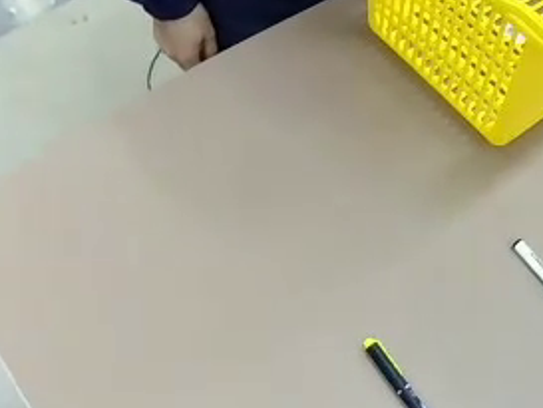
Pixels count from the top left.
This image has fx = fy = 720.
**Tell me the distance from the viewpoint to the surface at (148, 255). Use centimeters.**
58.1 centimeters

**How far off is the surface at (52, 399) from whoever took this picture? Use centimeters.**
52.1 centimeters

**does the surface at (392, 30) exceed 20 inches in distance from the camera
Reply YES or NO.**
YES

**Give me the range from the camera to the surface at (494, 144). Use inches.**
24.8 inches

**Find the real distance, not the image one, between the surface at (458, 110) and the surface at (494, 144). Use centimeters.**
4.7 centimeters

